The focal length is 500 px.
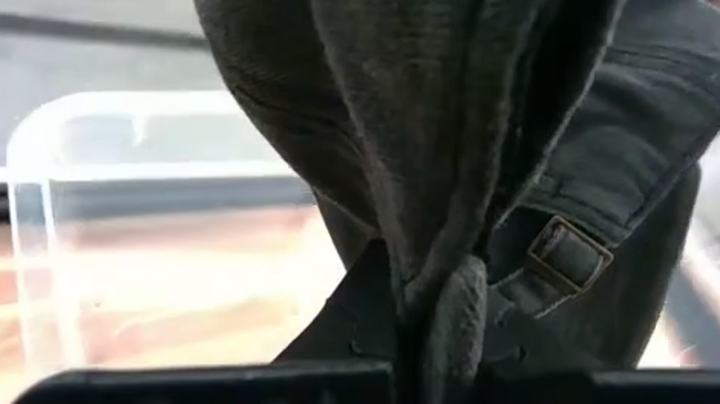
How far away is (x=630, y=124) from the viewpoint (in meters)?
0.15

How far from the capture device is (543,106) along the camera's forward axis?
75mm

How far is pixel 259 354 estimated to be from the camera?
332 millimetres

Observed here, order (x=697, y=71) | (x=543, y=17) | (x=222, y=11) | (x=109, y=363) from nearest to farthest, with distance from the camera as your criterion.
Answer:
(x=543, y=17), (x=222, y=11), (x=697, y=71), (x=109, y=363)

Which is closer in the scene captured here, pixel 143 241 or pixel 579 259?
pixel 579 259

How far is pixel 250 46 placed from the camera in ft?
0.31

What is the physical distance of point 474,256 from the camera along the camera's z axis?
76 mm

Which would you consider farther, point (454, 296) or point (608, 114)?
point (608, 114)

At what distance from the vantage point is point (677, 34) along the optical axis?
151 millimetres

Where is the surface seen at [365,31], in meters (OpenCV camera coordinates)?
(0.001, -0.025, 0.073)

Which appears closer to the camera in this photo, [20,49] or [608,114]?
[608,114]

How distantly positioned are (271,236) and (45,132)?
19.5 centimetres

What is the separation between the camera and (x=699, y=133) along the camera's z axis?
14.7 cm

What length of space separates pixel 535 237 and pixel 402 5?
4.21 inches

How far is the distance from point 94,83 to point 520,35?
1605mm

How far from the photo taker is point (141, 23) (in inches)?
64.42

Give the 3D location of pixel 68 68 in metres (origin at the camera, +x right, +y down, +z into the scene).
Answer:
(-0.842, -0.387, 1.413)

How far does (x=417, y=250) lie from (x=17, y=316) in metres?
0.30

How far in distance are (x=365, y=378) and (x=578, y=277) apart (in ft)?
0.45

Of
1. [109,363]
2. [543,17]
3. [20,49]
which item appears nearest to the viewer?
[543,17]

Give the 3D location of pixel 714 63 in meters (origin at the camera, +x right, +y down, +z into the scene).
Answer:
(0.109, -0.042, 0.147)

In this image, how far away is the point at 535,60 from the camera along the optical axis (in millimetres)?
71

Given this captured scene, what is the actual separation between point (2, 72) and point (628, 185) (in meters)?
1.59
